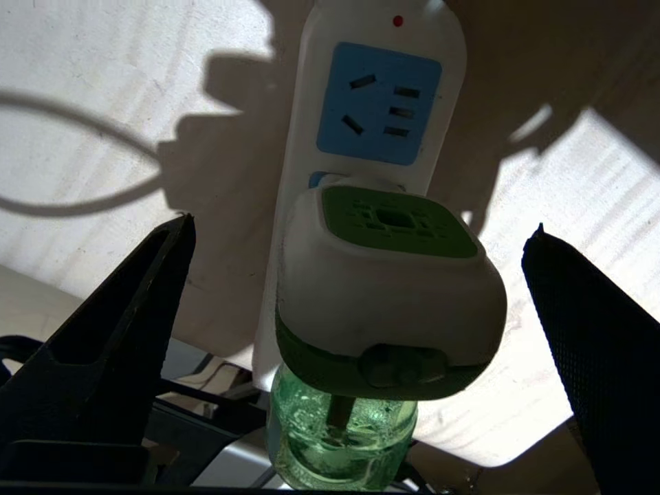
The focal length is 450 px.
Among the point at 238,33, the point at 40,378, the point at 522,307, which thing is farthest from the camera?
the point at 522,307

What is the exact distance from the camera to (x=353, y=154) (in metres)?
0.154

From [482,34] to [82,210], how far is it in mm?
185

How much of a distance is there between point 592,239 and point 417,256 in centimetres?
16.1

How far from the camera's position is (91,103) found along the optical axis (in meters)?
0.179

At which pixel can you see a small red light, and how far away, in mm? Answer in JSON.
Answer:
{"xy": [397, 20], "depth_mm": 136}

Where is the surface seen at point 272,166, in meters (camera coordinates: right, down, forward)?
(-0.025, -0.035, 0.197)

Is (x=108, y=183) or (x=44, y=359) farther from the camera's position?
(x=108, y=183)

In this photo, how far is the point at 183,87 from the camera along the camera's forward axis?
0.585ft

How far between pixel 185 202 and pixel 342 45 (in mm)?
104

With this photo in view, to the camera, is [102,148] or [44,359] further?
[102,148]

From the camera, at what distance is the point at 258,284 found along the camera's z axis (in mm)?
227

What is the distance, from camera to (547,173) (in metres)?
0.200

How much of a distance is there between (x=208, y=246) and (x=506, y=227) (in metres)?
0.142

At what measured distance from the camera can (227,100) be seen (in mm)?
181

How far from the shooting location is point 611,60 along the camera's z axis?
0.582ft

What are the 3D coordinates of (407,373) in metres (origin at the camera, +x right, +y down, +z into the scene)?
(0.017, 0.027, 0.097)

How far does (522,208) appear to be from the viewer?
209 millimetres
